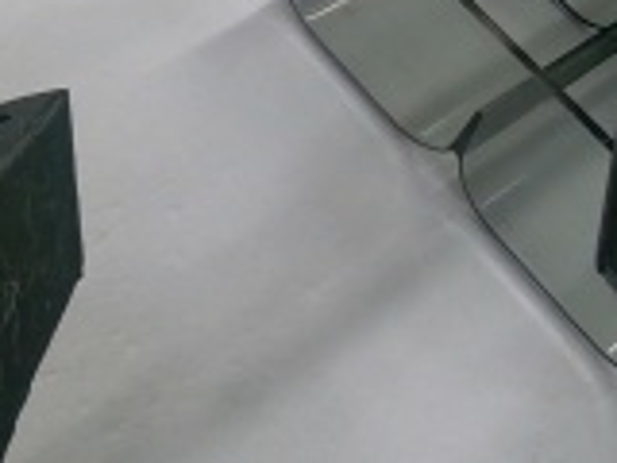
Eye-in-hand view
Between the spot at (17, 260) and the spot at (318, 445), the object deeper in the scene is the spot at (318, 445).
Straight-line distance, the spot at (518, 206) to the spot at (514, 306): 0.021 metres.
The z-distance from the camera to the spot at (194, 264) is 0.162 metres.
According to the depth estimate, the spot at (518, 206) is 0.176 metres from the camera.
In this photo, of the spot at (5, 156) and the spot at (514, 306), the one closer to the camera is the spot at (5, 156).
